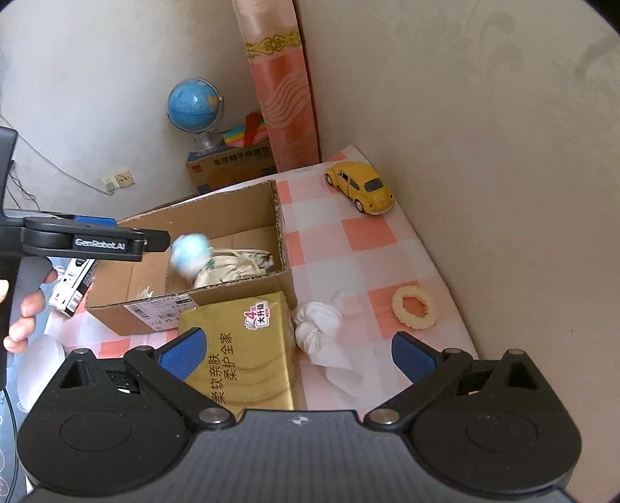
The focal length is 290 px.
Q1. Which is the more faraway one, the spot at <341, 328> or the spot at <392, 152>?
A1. the spot at <392, 152>

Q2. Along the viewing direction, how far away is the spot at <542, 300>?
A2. around 14.2cm

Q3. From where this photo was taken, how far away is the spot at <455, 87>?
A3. around 17.3cm

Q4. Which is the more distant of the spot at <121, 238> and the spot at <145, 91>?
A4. the spot at <145, 91>

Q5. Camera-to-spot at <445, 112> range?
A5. around 20.2cm

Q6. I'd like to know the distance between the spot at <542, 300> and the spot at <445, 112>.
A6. around 17.0cm

